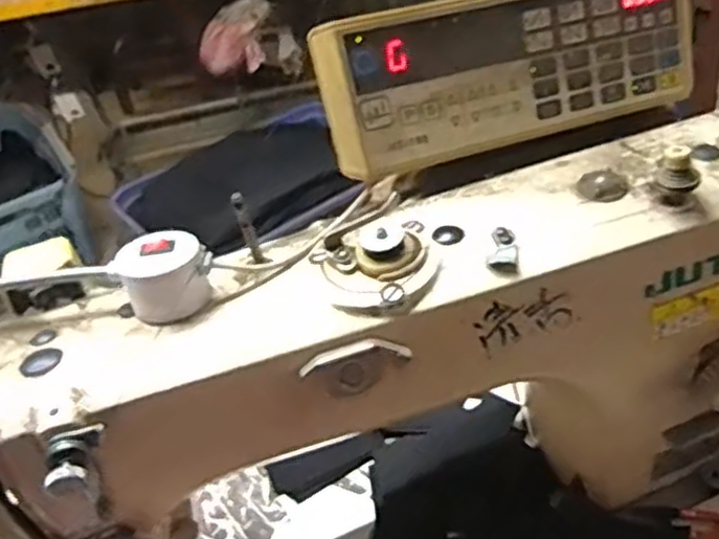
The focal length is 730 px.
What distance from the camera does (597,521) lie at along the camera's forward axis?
1.571ft

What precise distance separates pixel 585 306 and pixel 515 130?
0.111 meters

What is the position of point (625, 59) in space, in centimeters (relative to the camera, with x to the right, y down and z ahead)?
(15.8, -12.5, 40.8)

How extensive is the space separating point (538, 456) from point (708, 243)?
0.223m

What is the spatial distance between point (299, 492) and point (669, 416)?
26.8cm

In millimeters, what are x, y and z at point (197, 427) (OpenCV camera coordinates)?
(-68, 70, 352)

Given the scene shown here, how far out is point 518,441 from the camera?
530mm

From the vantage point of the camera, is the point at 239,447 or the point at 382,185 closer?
the point at 239,447

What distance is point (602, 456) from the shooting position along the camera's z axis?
455 millimetres

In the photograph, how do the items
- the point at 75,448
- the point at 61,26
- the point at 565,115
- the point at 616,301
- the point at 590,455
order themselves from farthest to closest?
the point at 61,26 → the point at 590,455 → the point at 565,115 → the point at 616,301 → the point at 75,448

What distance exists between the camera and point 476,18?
0.385m

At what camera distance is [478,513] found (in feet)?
1.656

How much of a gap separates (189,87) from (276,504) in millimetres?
2177

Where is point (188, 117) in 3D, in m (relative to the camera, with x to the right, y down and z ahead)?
(-0.423, -0.398, 2.025)

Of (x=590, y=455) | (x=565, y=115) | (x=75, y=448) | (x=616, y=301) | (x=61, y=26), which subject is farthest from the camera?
(x=61, y=26)

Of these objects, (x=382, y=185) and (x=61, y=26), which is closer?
(x=382, y=185)

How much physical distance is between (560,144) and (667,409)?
0.180 metres

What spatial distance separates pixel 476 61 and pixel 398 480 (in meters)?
0.297

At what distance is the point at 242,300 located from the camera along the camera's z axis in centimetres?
36.7

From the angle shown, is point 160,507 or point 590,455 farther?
point 590,455

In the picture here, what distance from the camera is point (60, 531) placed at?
1.216ft

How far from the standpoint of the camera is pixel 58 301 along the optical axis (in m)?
0.401

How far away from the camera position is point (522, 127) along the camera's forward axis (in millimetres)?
409
